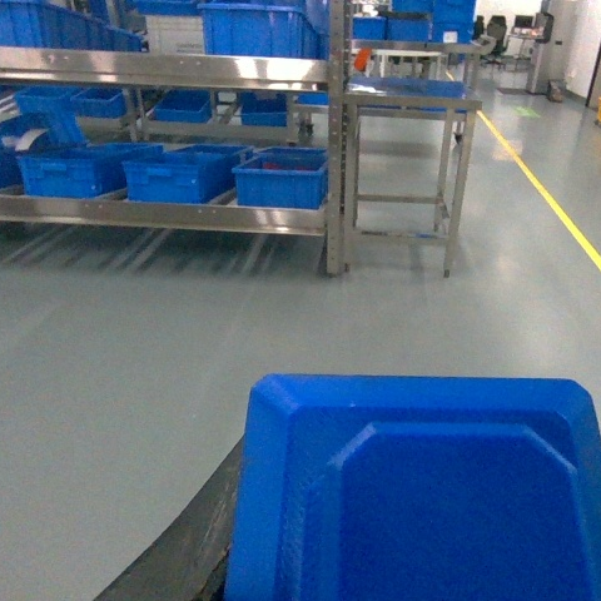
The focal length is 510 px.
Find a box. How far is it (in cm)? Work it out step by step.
Location: (273, 180)
Edge pixels: (236, 181), (326, 181)
Span in the image = 326 − 236 = 90 px
Actual span ≈ 36.3 cm
Distance from the camera = focal length × actual span / span in the image = 510 × 36.3 / 90 = 205.7 cm
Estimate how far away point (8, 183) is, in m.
2.21
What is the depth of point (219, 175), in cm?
227.7
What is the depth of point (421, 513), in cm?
6.1
